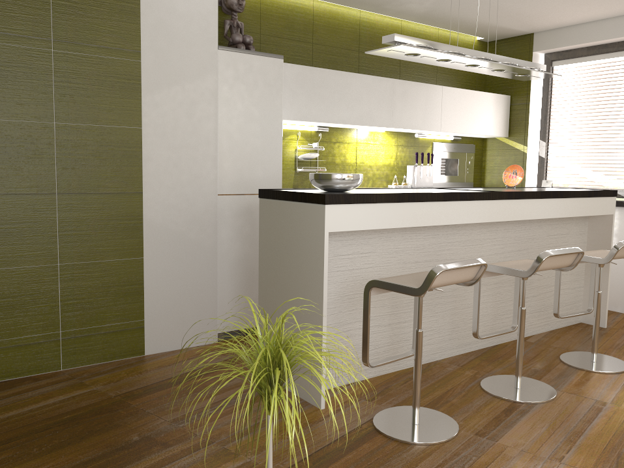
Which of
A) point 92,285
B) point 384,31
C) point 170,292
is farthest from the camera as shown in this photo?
point 384,31

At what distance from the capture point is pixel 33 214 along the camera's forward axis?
133 inches

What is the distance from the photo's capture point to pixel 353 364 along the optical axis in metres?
3.43

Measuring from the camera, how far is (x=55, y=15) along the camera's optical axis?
333cm

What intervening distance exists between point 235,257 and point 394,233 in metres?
1.26

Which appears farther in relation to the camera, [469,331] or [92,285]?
[469,331]

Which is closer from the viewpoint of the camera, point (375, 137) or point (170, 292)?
point (170, 292)

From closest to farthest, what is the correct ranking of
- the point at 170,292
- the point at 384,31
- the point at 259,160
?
the point at 170,292, the point at 259,160, the point at 384,31

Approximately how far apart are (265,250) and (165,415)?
1.06 meters

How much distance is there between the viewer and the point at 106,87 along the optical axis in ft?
11.6

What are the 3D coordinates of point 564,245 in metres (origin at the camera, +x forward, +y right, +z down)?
(4.65, 2.04, 0.09)

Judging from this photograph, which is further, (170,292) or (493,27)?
(493,27)

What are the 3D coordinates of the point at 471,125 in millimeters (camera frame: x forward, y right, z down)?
(5757, 1588, -1084)

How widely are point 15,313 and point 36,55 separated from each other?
4.90 ft

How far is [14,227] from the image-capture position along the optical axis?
131 inches

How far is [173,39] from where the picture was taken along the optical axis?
12.3 feet

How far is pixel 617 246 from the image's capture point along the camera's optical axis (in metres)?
3.49

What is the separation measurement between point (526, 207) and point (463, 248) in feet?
1.70

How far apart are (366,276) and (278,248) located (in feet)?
1.80

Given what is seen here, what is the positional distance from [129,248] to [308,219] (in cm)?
135

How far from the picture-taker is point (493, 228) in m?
4.08

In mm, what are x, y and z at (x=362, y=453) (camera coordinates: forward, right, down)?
(2582, 224, 980)

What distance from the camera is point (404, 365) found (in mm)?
3686
